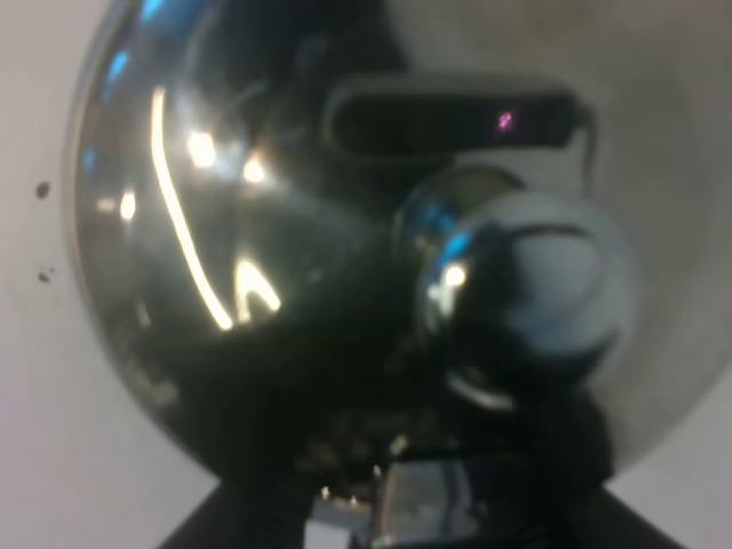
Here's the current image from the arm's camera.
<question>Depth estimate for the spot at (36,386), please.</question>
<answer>about 168mm</answer>
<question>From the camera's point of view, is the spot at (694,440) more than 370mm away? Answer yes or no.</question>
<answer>no</answer>
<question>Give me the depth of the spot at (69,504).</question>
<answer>about 174mm</answer>
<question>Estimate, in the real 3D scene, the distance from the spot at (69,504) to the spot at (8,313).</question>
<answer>about 49mm</answer>
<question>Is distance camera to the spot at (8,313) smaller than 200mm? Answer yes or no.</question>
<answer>yes</answer>
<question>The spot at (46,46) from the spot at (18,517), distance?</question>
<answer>about 115mm</answer>
